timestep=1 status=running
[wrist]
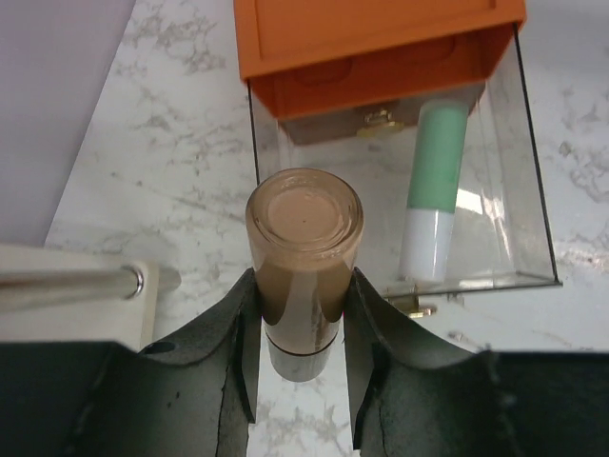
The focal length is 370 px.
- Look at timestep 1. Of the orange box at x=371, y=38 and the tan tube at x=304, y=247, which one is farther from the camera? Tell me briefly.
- The orange box is the more distant one.
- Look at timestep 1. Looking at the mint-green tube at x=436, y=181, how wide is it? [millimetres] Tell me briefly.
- The mint-green tube at x=436, y=181: about 30 millimetres.
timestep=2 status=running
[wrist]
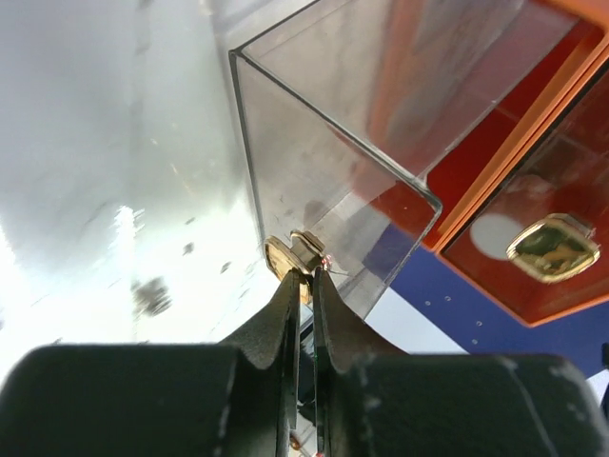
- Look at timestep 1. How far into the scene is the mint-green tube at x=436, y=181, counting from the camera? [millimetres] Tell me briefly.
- Estimated at 236 millimetres.
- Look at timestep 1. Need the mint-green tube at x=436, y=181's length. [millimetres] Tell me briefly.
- Roughly 119 millimetres at its longest.
